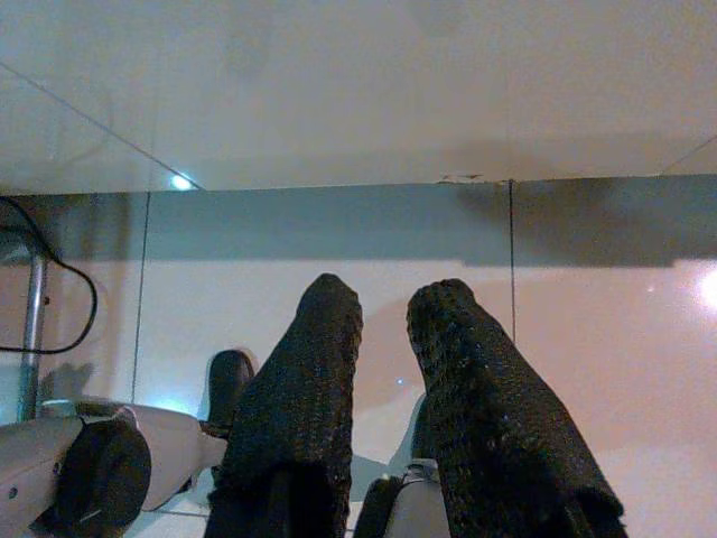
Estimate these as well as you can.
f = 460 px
- Can you estimate how far the surface at <652, 294> is from the surface at <518, 324>? Tell me briefly.
- Roughly 17.3 cm in a straight line.
- how far away is the surface at <342, 324> from the surface at <634, 397>
Tell me briefly.
- Just about 62.4 cm.
- i need the depth for the surface at <342, 324>
Tell me briefly.
- Close to 7.6 cm.
- The surface at <652, 294> — depth? Tell me briefly.
- 57.3 cm from the camera.
